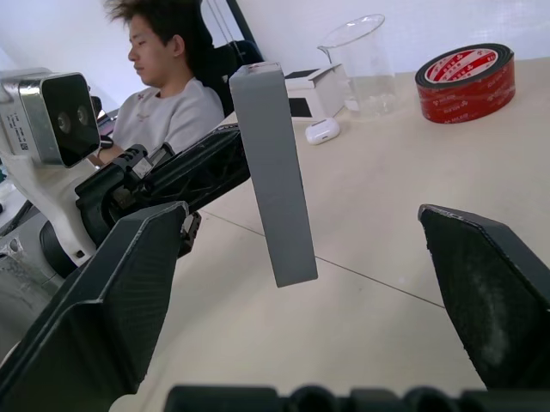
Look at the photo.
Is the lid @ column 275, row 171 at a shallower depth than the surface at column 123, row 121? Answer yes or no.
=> yes
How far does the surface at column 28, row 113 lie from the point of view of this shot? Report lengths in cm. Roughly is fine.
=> 14 centimetres
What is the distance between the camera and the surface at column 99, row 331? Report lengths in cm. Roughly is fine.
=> 6 centimetres
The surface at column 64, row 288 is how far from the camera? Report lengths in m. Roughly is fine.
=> 0.06 metres
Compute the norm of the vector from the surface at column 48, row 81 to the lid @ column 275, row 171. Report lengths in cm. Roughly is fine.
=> 10 centimetres
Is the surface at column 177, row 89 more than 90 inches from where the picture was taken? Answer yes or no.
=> no
